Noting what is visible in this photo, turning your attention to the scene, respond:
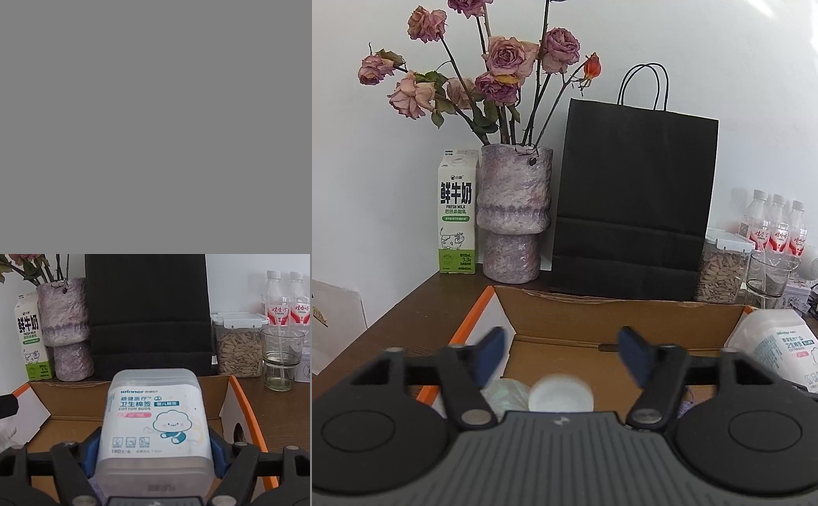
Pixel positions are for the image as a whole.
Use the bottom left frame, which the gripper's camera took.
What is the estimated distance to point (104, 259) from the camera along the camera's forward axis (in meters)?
0.445

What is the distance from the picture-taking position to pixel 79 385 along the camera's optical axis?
359mm

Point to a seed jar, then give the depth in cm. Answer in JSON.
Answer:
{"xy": [239, 346], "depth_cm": 45.8}

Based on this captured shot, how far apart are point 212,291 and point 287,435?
37.8 cm

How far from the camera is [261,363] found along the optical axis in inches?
18.38

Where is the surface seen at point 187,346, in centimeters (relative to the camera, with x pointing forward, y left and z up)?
(47.4, -6.6, 6.6)

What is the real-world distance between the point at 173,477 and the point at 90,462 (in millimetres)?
37

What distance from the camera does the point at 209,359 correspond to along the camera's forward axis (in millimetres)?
469

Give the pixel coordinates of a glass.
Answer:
(281, 359)

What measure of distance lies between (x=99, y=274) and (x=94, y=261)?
0.032 m

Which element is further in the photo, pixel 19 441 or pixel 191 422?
pixel 19 441

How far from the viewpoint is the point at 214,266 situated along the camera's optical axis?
504 mm

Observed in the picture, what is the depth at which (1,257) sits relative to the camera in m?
0.435

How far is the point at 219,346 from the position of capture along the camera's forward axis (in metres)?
0.467

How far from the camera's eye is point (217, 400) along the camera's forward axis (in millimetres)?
340

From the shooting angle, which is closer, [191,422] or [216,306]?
[191,422]

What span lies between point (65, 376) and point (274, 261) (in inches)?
23.20

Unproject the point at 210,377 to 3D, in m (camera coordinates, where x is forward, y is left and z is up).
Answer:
(0.326, -0.078, 0.003)

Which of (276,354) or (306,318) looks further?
(306,318)
